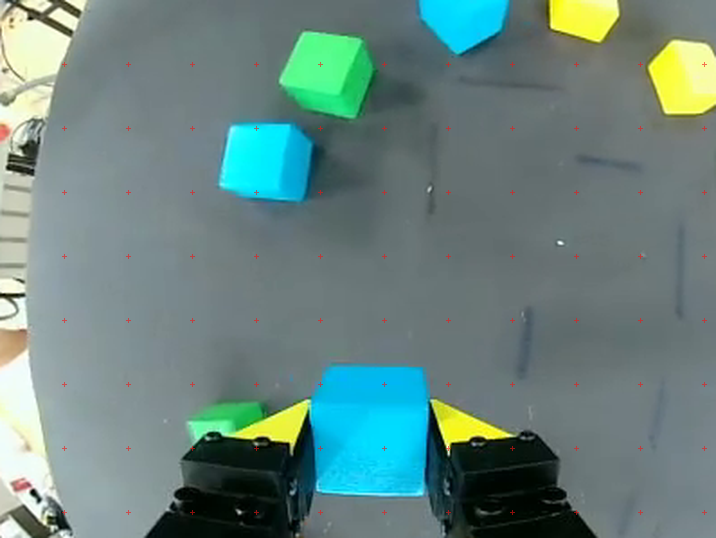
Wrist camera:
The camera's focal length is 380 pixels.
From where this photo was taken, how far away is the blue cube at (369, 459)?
Roughly 93 millimeters from the viewpoint.

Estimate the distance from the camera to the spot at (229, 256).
Roughly 189 millimeters.

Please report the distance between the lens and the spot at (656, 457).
That's 136 millimeters.

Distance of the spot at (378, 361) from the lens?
Depth: 171 millimeters.

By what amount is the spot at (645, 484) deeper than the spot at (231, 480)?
Roughly 69 millimeters.

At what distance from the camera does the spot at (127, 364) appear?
That's 211 millimeters.

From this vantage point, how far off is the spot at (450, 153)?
163 millimeters.

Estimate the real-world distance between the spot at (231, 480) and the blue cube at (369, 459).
Roughly 39 millimeters.

